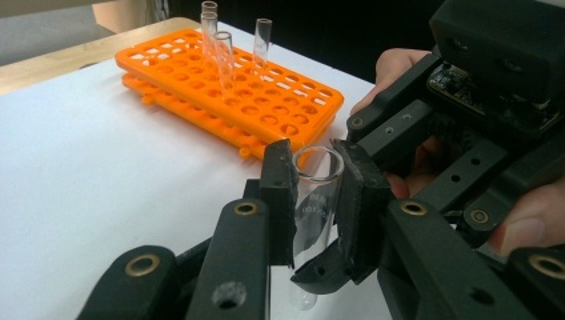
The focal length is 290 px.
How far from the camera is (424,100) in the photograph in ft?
0.438

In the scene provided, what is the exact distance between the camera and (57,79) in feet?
1.152

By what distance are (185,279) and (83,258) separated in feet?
0.632

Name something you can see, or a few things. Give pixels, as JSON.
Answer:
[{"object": "clear glass test tube", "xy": [313, 200]}]

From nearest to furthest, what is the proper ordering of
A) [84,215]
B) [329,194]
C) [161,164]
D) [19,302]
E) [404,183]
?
[329,194]
[404,183]
[19,302]
[84,215]
[161,164]

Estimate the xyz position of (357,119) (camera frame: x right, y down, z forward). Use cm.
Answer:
(3.5, -1.9, 13.6)

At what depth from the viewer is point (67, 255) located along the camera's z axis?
0.208 metres

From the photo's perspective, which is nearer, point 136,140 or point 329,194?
point 329,194

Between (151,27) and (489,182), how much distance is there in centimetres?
60.0

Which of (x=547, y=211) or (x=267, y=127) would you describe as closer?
(x=547, y=211)

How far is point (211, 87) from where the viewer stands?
30.4 centimetres

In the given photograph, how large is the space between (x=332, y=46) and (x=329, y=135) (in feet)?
2.740

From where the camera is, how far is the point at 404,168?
156 mm

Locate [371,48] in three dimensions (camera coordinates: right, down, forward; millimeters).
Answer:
(308, -387, 1001)

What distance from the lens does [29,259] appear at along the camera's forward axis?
0.202 meters

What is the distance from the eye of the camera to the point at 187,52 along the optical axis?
35.2 centimetres

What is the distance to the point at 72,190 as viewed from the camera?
24.7cm
